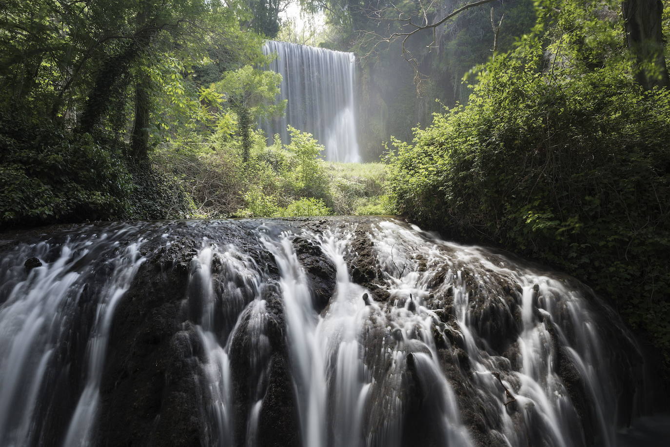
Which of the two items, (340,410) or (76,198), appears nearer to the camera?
(340,410)

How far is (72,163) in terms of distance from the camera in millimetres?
5672

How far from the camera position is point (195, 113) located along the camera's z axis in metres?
9.37

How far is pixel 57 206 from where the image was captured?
16.6 feet

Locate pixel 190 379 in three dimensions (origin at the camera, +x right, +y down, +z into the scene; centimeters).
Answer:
(-140, 152, 290)

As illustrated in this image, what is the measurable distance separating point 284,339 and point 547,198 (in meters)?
4.57

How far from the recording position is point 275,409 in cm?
294

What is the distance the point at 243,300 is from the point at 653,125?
619cm

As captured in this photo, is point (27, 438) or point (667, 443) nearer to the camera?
point (27, 438)

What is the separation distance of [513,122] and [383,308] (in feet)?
12.6

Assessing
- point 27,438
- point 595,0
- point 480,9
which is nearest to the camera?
point 27,438

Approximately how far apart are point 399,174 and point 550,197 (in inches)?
141

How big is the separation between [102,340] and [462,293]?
14.2ft

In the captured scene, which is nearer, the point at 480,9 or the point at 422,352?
the point at 422,352

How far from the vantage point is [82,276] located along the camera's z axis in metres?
3.63

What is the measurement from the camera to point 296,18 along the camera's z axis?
126 feet

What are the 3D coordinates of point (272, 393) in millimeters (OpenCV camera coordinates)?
(-633, 1712, 3012)

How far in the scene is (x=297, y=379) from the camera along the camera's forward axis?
326 centimetres

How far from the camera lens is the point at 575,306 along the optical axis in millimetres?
3855

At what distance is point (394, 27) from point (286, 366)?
30.3m

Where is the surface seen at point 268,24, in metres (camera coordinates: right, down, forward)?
(-5.93, -17.71, 26.56)

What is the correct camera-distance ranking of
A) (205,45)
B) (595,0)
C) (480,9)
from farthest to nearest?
(480,9) → (205,45) → (595,0)

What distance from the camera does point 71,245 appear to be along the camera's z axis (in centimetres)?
426
